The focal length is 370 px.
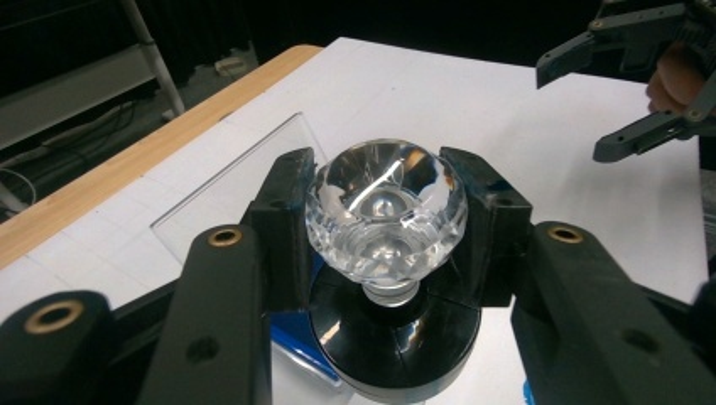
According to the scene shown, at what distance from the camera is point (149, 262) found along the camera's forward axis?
0.306 m

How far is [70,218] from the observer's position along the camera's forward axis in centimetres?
37.6

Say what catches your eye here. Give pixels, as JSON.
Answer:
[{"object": "stamp", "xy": [385, 210]}]

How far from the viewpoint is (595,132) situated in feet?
1.280

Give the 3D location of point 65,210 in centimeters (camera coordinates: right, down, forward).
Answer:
(-31.3, 0.7, 38.7)

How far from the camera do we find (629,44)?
24.0 cm

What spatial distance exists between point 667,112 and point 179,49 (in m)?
2.114

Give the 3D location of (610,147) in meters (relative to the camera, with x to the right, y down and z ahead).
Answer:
(0.146, -0.032, 0.211)

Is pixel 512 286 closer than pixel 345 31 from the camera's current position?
Yes

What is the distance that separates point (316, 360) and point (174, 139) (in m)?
0.369

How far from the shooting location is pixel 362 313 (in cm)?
10.2

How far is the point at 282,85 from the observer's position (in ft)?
1.706

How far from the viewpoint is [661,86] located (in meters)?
0.255

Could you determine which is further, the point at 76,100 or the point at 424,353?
the point at 76,100

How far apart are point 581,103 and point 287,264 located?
46.7cm

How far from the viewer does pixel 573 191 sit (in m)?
0.331

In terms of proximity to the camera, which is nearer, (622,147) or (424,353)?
(424,353)

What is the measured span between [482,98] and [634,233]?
0.235 metres
